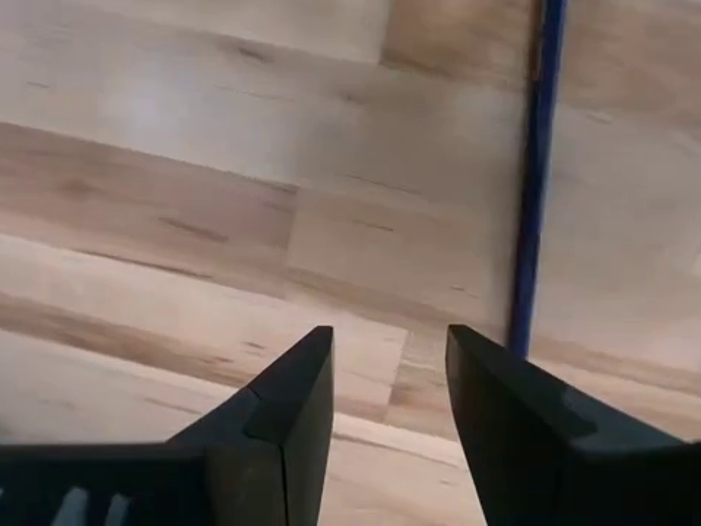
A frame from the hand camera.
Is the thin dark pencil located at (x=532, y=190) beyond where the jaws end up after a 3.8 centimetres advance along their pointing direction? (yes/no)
Yes.

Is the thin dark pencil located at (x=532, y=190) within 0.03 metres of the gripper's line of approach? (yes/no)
No.

